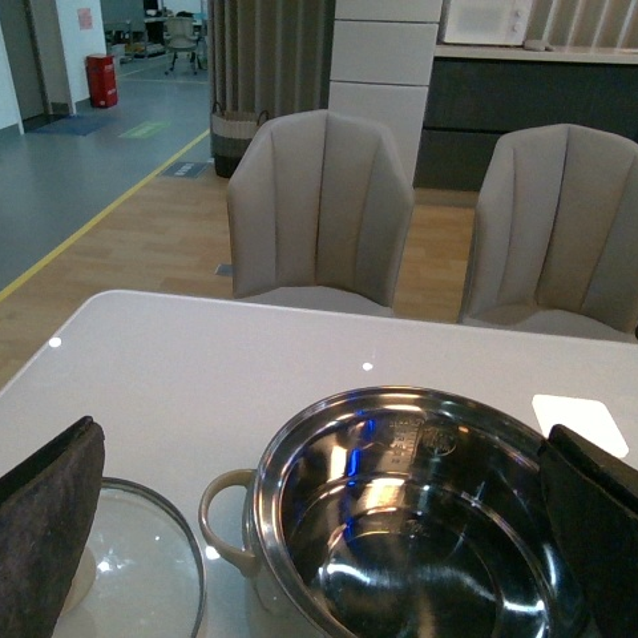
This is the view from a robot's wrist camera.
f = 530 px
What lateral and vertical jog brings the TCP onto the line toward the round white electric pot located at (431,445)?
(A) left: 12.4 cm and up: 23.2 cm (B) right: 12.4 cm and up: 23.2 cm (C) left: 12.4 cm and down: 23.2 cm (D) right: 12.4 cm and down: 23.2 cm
D
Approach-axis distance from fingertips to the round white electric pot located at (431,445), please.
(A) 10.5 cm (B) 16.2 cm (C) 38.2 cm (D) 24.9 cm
D
